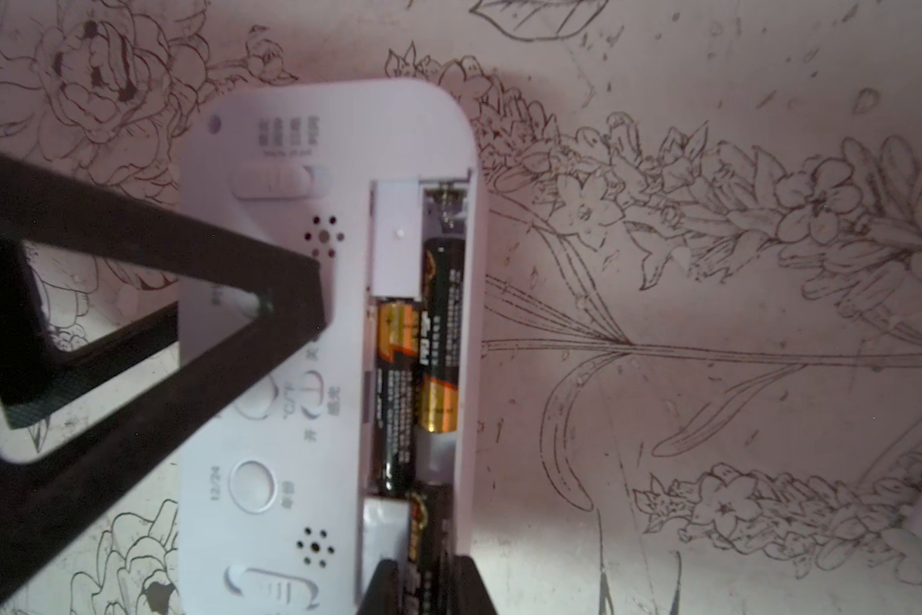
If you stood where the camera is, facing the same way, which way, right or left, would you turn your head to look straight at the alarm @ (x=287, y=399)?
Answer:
Left.
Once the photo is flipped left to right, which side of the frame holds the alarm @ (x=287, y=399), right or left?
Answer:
Right.
